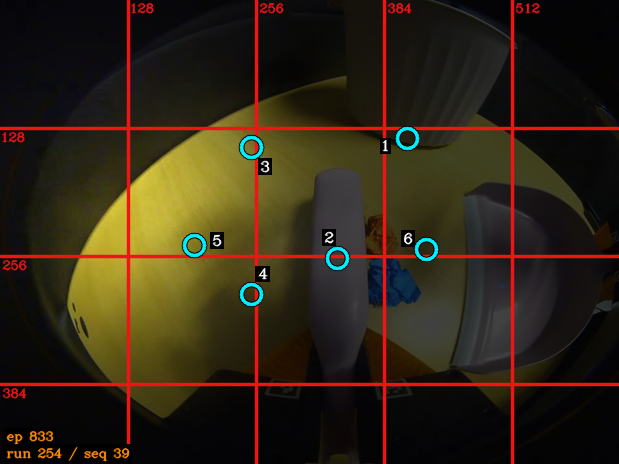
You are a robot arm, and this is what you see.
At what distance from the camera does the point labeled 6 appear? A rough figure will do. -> 18cm
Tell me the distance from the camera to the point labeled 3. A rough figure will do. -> 26cm
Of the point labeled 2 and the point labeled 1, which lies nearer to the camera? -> the point labeled 2
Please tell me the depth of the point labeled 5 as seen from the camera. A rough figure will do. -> 21cm
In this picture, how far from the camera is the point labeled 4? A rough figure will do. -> 18cm
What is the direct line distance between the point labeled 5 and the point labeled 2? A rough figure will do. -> 18cm
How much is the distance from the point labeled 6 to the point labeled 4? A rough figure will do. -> 18cm
